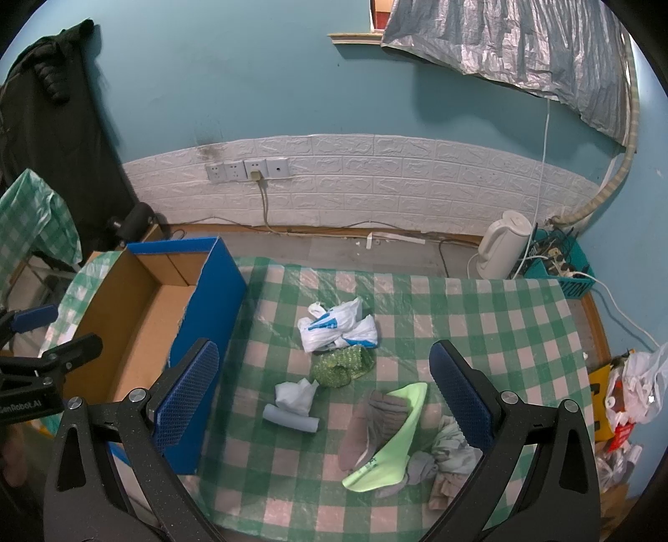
Could you tell me how far apart the spot at (484, 328) and the spot at (185, 334) really are, in centimetres?
41.7
Give me the range from the camera to the spot at (513, 115). Give it in centimetres.
51.8
Which is farther out, the spot at (385, 367) or the spot at (508, 428)?
spot at (385, 367)
ok so the spot at (185, 334) and the spot at (484, 328), which one is further away from the camera in this shot
spot at (484, 328)
